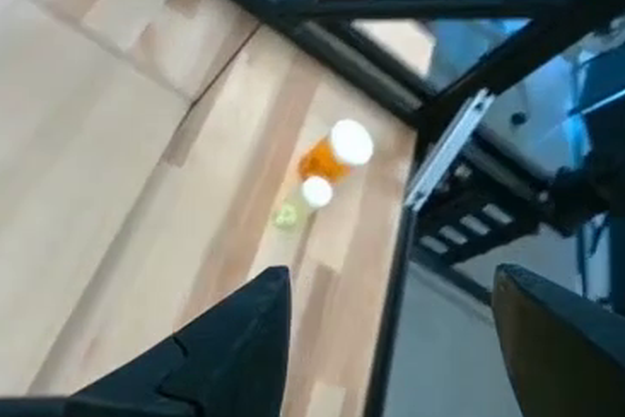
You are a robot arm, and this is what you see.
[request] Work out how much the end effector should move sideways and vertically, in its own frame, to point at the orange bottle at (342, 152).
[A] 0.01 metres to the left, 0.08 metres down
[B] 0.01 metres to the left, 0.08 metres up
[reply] [A] 0.01 metres to the left, 0.08 metres down
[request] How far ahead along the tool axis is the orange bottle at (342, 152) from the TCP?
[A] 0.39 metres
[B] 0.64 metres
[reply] [A] 0.39 metres
